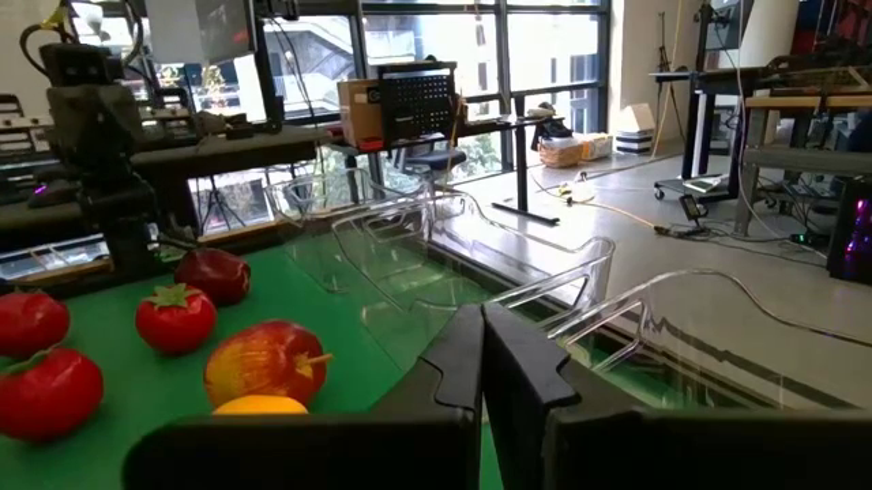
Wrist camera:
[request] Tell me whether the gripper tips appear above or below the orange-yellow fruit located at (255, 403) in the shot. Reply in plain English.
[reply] The gripper tips appear above the orange-yellow fruit located at (255, 403) in the shot.
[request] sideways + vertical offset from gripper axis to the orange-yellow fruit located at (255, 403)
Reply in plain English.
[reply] In the wrist camera view, aligning the jaws with the orange-yellow fruit located at (255, 403) takes a move of 13.0 centimetres left and 13.4 centimetres down.
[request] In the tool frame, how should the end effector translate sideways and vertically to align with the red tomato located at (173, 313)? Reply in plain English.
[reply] In the gripper's frame, pointing the fingers straight at the red tomato located at (173, 313) calls for a shift of 27.4 centimetres left and 15.5 centimetres down.
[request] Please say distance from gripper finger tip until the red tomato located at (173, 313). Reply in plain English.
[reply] The straight-line distance between the gripper tips and the red tomato located at (173, 313) is 42.2 centimetres.
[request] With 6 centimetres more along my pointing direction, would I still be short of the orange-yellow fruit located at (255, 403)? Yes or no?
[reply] Yes
